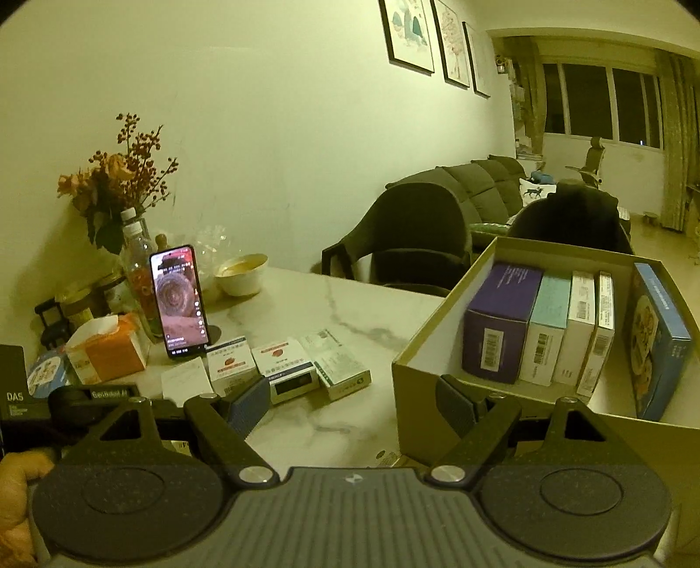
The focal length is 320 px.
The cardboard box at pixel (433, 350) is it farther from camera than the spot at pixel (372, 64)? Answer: no
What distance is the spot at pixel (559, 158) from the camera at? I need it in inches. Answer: 135.2 inches
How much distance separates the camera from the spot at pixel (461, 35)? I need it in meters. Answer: 1.876 meters
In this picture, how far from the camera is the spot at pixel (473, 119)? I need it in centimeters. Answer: 220.2 centimeters
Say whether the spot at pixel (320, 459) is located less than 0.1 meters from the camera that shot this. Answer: no
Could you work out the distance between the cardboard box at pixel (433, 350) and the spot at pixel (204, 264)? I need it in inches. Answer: 18.6 inches
